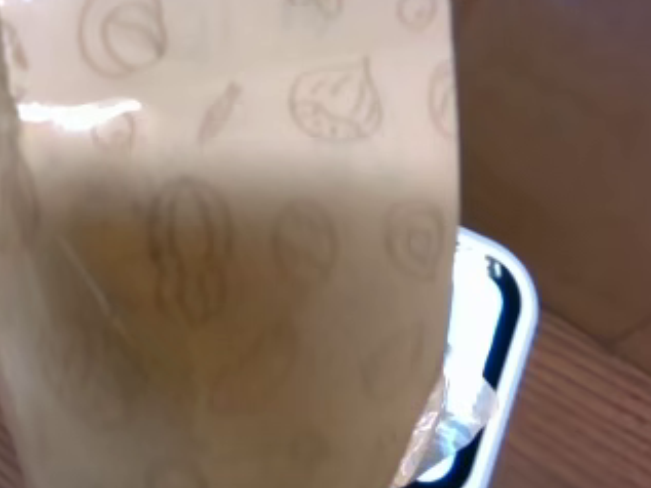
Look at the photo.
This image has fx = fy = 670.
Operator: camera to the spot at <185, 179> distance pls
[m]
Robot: Its depth is about 0.061 meters.
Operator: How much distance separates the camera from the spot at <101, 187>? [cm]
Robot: It's 5.8 centimeters away.
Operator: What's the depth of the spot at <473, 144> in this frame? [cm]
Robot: Maybe 32.1 centimeters.
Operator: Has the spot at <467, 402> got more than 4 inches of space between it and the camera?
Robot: Yes
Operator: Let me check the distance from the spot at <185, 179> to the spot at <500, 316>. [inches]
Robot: Estimated: 7.4 inches.
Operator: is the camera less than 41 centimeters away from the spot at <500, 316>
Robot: Yes
